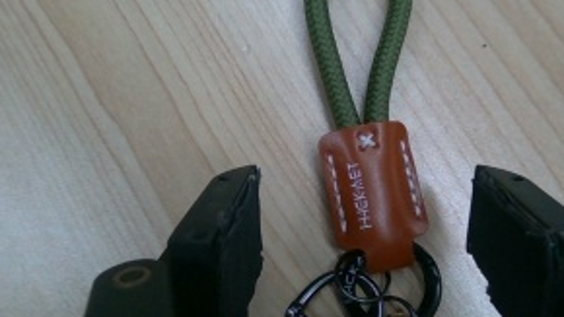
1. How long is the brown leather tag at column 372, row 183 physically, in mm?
39 mm
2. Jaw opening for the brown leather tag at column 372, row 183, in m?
0.025 m
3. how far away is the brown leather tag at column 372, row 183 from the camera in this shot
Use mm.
113 mm
